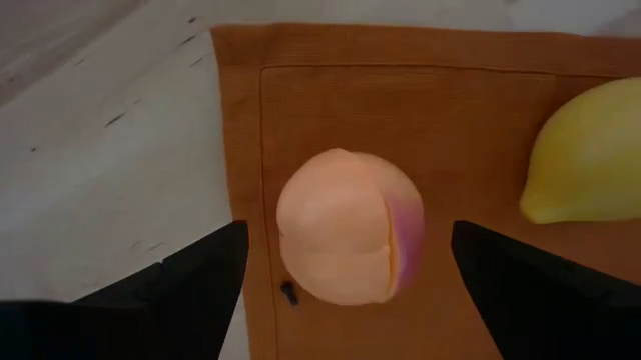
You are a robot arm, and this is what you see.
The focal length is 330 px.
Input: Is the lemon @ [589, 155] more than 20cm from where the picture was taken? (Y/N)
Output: N.
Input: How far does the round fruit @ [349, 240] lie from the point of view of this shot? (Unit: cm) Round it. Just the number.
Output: 9
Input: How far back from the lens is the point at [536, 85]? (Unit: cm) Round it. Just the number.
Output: 12
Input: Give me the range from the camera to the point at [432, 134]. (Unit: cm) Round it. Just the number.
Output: 12
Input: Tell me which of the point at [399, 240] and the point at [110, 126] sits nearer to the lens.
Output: point at [399, 240]
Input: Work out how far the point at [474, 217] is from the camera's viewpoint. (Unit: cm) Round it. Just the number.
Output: 13
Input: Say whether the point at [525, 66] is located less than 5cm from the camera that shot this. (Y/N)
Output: N.
